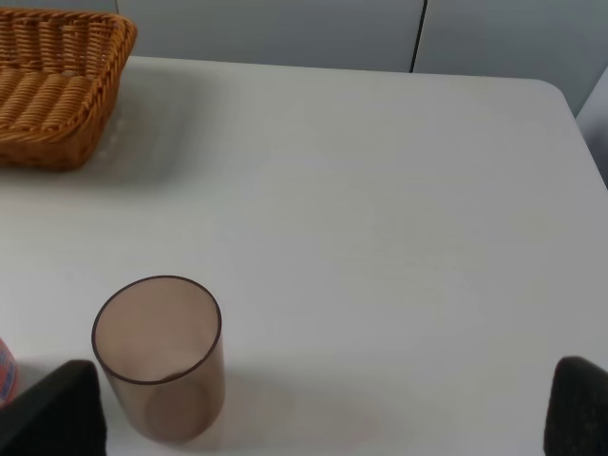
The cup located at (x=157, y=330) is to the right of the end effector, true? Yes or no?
no
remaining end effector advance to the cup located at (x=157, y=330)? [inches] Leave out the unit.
8.3
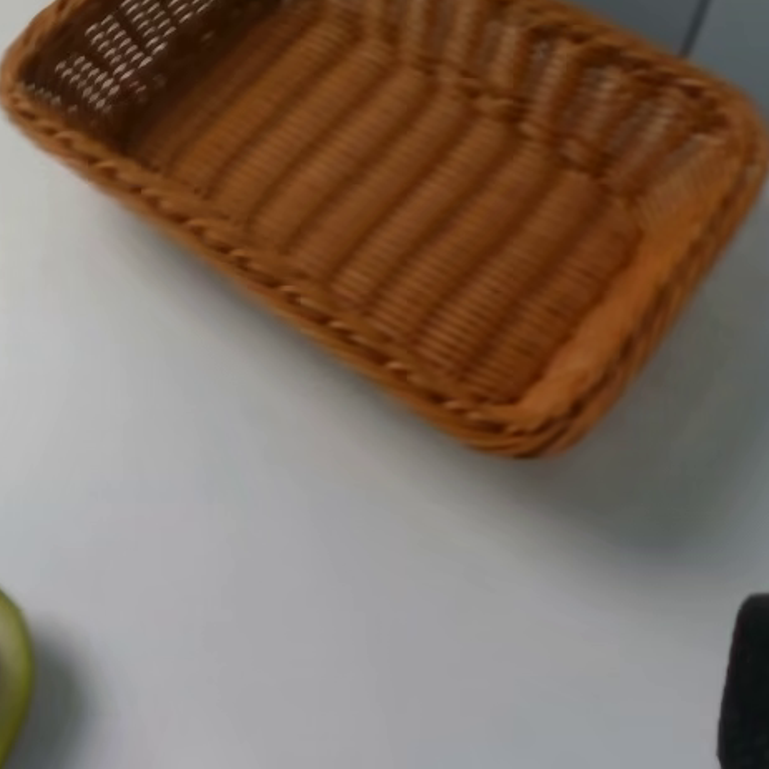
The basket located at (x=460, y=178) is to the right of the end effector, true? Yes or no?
yes
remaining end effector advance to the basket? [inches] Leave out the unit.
14.7
